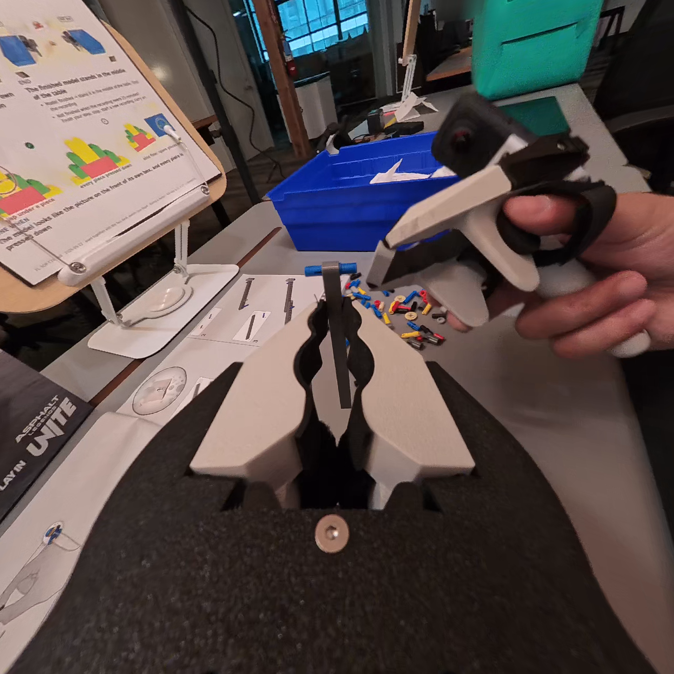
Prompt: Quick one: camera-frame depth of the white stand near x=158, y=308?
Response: approximately 45.7 cm

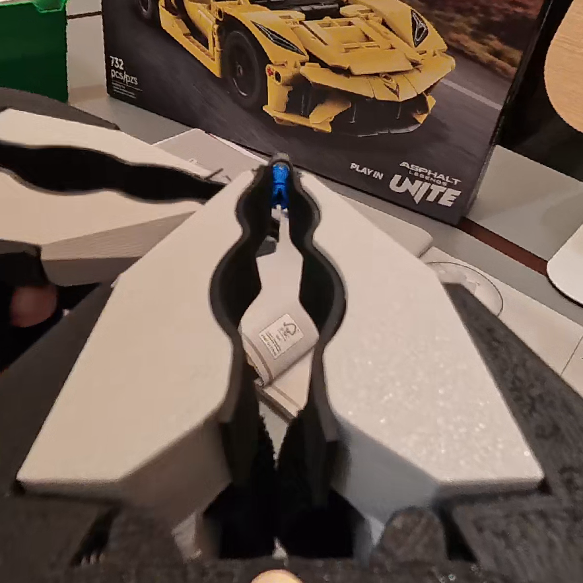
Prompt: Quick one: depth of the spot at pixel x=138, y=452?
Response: approximately 7.0 cm

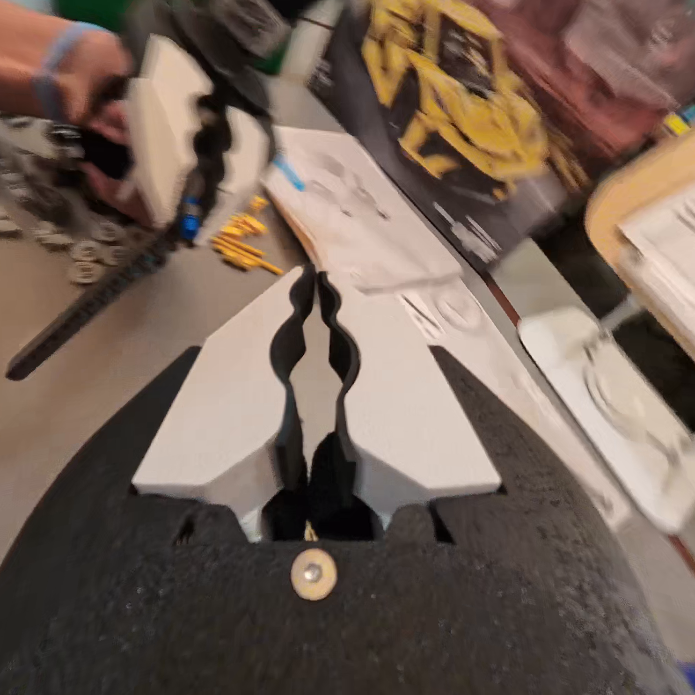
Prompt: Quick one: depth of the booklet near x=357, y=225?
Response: approximately 39.1 cm

